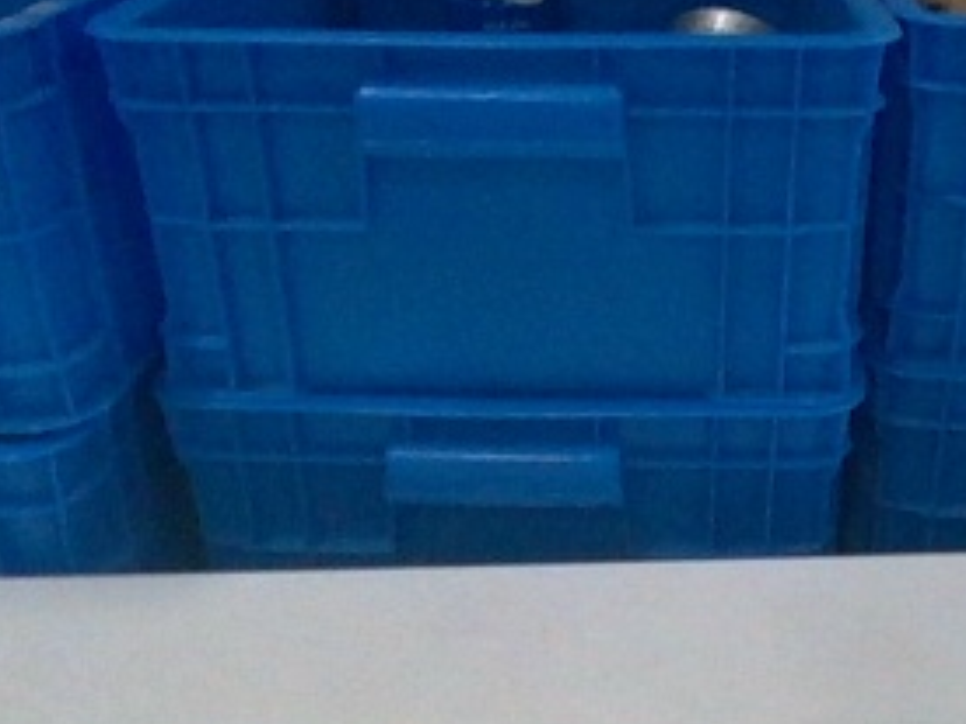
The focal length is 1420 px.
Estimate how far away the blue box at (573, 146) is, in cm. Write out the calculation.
Physical size ≈ 29.0 cm
Opposite edges: (138, 146), (866, 146)
Size in pixels = 866 - 138 = 728 px
Depth = focal length × physical size / size in pixels = 1420 × 29.0 / 728 = 56.6 cm
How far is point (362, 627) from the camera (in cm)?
56.0
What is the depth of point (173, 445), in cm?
63.1
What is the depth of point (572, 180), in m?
0.568
